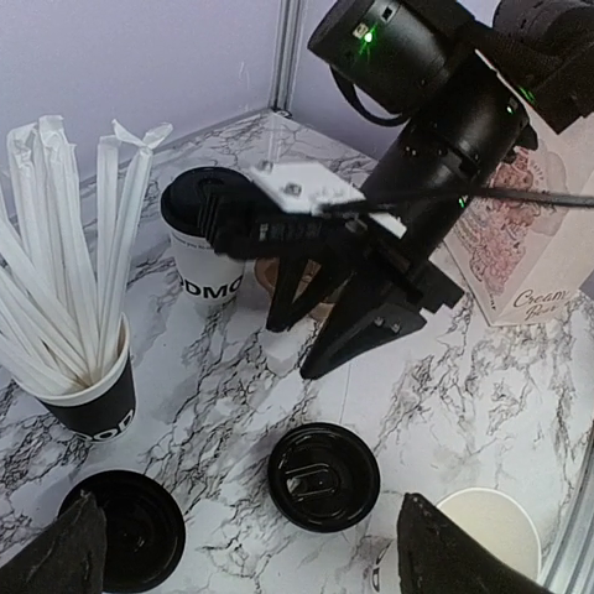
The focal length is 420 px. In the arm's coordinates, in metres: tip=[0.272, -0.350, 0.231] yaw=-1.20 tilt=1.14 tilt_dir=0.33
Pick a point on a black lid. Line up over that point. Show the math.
Black lid: pixel (185, 197)
Going straight down, the gripper lands at: (224, 577)
Gap right in the image ≈ -0.043 m
Gap up in the image ≈ 0.270 m
Image right, in the arm's axes = (cos(yaw), sin(yaw)) = (cos(-1.20), sin(-1.20)) = (0.362, -0.932)
Image up, in the arm's axes = (-sin(yaw), cos(yaw)) = (0.932, 0.362)
Move = gap right · image right + gap up · image up = -0.043 · (0.362, -0.932) + 0.270 · (0.932, 0.362) = (0.236, 0.138) m
New position = tip + move = (0.272, -0.350) + (0.236, 0.138) = (0.508, -0.212) m
Distance to move = √(0.236² + 0.138²) = 0.273 m
Lined up before moving (within 0.02 m)? 0.273 ≥ 0.02, so no
